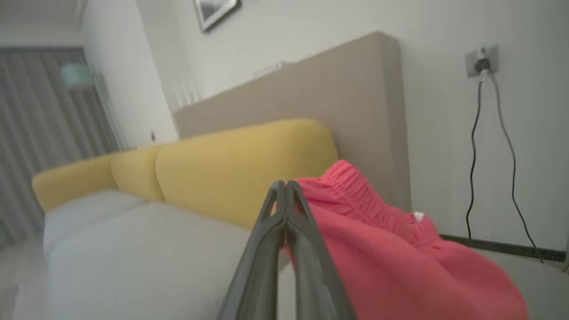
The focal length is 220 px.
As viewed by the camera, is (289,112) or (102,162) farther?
(102,162)

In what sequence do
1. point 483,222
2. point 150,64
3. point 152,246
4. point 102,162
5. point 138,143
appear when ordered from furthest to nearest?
point 138,143 → point 102,162 → point 150,64 → point 483,222 → point 152,246

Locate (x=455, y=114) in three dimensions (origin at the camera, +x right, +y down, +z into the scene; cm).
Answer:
(63.8, -20.9, 79.2)

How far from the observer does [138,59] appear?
1685 millimetres

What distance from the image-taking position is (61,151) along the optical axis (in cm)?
250.0

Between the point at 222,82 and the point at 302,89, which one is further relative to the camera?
the point at 222,82

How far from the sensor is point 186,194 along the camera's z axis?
1147mm

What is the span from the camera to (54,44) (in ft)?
7.855

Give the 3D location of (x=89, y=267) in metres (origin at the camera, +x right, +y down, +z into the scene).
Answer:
(-0.646, 0.323, 0.686)

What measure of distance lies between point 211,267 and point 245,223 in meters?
0.268

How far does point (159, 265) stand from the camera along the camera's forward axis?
61.5cm

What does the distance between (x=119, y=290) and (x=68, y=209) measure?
1.566 meters

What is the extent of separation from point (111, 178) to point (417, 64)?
265.9cm

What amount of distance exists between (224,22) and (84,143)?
2.608m

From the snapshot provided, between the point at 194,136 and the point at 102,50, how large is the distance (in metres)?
1.756

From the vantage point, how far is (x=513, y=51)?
640 millimetres

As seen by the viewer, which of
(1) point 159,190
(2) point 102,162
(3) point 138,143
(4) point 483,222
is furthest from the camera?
(3) point 138,143

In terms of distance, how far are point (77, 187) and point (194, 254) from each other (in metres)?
2.127

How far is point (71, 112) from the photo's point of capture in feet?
8.435

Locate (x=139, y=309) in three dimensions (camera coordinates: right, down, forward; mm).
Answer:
(-329, 317, 475)

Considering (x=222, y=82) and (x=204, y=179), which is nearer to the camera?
(x=204, y=179)

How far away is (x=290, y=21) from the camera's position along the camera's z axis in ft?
3.532

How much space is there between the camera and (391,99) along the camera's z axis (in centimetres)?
75.0
